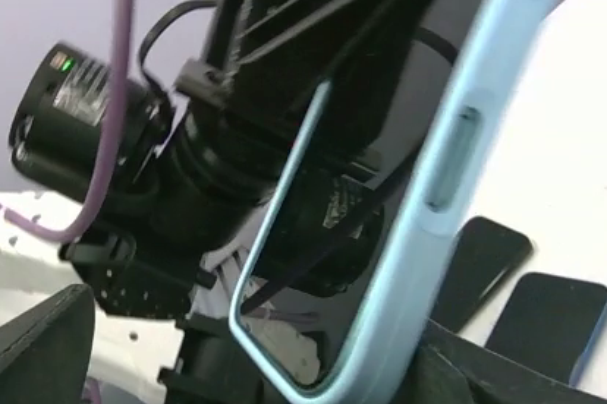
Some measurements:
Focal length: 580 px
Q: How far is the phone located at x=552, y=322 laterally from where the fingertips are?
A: right 0.234 m
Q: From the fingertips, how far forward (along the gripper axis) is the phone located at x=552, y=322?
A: 0.138 m
